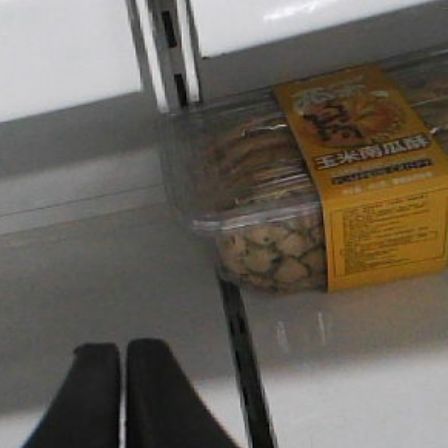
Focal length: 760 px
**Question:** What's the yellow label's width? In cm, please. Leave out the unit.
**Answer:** 7.2

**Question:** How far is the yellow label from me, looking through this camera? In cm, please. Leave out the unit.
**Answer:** 42.8

